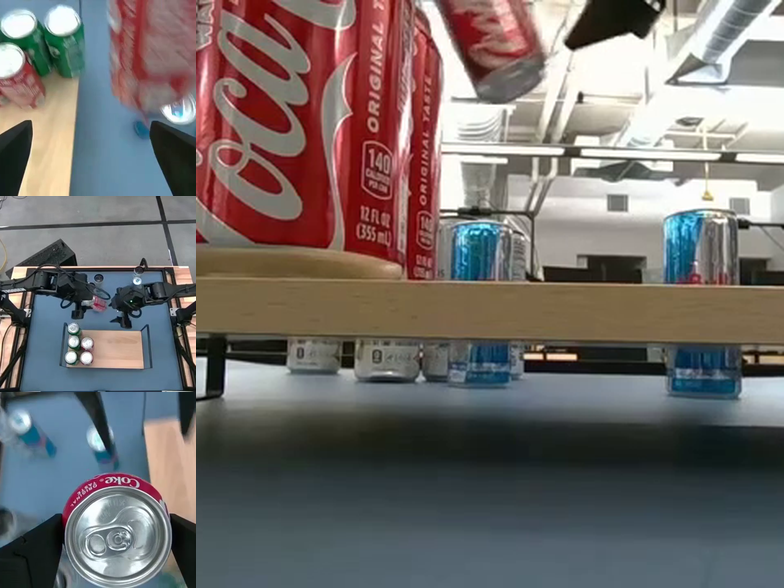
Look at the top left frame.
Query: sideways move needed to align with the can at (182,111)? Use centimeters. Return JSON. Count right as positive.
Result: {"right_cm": 13.1}
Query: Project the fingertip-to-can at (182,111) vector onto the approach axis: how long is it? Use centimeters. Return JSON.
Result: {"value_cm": 12.0}
